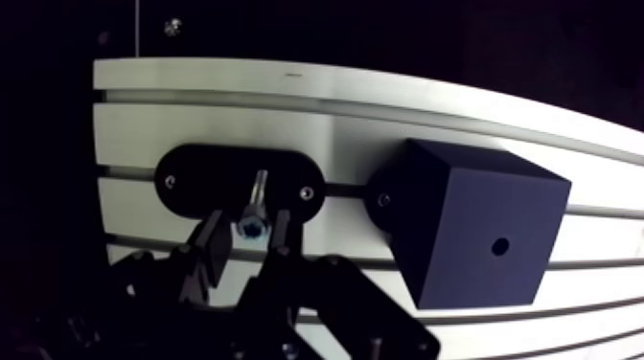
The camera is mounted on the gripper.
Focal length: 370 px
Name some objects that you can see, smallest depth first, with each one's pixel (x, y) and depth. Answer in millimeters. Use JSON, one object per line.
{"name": "dark blue box", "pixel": [468, 226], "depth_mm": 159}
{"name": "black oval plate", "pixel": [193, 181], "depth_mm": 207}

